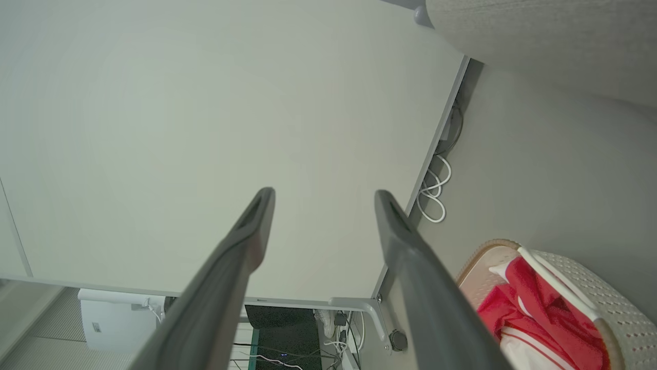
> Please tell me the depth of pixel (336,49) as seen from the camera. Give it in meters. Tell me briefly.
Depth: 0.585 m.
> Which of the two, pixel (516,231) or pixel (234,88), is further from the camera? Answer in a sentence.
Pixel (234,88) sits farther back.
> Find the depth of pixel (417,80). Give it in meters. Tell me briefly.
0.640 m.
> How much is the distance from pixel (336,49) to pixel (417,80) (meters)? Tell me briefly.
0.223 m
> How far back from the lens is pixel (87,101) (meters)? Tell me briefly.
Somewhere near 0.564 m.
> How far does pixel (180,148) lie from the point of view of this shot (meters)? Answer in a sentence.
Pixel (180,148) sits about 0.640 m away.
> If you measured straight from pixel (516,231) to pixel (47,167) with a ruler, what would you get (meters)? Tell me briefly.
Somewhere around 1.134 m.
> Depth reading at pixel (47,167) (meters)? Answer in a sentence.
I'd estimate 0.615 m.
